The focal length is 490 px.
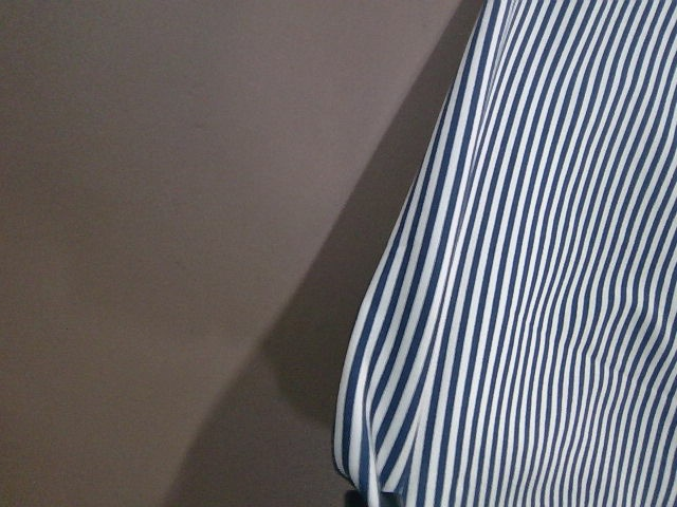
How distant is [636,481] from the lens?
242 mm

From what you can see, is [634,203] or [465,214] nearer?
[465,214]

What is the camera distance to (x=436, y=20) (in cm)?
24.6

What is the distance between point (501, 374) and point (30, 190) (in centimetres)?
23.1

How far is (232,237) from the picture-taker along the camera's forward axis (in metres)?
0.232

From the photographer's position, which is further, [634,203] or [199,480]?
[634,203]

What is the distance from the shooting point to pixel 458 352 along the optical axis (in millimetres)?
217

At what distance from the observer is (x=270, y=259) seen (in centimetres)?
23.2

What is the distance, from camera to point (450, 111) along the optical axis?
209mm

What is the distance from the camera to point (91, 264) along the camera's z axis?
0.224 meters

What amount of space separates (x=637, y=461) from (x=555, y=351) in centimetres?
7.1

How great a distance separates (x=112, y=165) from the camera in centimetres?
22.8

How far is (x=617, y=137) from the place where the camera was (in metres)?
0.247

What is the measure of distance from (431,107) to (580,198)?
8.6 cm

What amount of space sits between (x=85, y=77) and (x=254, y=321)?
139 mm

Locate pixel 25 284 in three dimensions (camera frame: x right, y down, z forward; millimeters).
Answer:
(-142, 13, 222)

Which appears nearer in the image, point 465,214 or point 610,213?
point 465,214

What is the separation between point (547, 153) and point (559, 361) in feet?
0.332

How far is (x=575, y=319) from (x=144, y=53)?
0.245 m

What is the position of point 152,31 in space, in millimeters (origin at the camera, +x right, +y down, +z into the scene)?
(-89, -107, 234)

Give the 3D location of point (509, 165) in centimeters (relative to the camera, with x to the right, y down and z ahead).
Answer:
(8.0, -4.3, 23.1)
